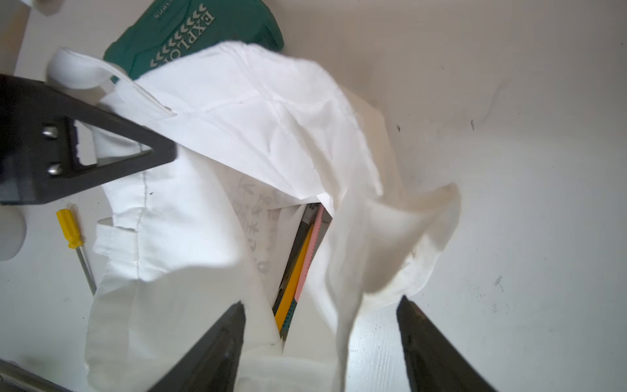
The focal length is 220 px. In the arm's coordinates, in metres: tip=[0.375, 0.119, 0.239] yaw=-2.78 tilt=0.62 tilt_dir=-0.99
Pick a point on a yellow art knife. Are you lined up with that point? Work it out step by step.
Yellow art knife: at (295, 274)
Where the gripper would land if lowered straight down: (342, 253)
Offset right in the image ≈ -0.068 m
Offset up in the image ≈ -0.028 m
Image right, in the arm's axes = (cos(yaw), sin(yaw)) = (cos(-2.78), sin(-2.78)) = (-0.935, -0.354)
Image up, in the arm's axes = (-sin(yaw), cos(yaw)) = (0.354, -0.935)
Move = offset right · image right + offset up · image up = -0.068 · (-0.935, -0.354) + (-0.028) · (0.354, -0.935) = (0.054, 0.050) m
Target = tip + move = (0.375, 0.119) + (0.054, 0.050) = (0.429, 0.169) m
Length of the move = √(0.054² + 0.050²) = 0.074 m
Lined up (within 0.02 m)? 0.074 ≥ 0.02, so no
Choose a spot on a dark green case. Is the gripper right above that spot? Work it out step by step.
Dark green case: at (189, 30)
Where the gripper would land if lowered straight down: (342, 253)
Offset right in the image ≈ -0.231 m
Offset up in the image ≈ 0.313 m
Image right, in the arm's axes = (cos(yaw), sin(yaw)) = (cos(-2.78), sin(-2.78)) = (-0.935, -0.354)
Image up, in the arm's axes = (-sin(yaw), cos(yaw)) = (0.354, -0.935)
Move = offset right · image right + offset up · image up = -0.231 · (-0.935, -0.354) + 0.313 · (0.354, -0.935) = (0.327, -0.211) m
Target = tip + move = (0.375, 0.119) + (0.327, -0.211) = (0.702, -0.092) m
Length of the move = √(0.327² + (-0.211)²) = 0.389 m
Lined up (within 0.02 m)? 0.389 ≥ 0.02, so no
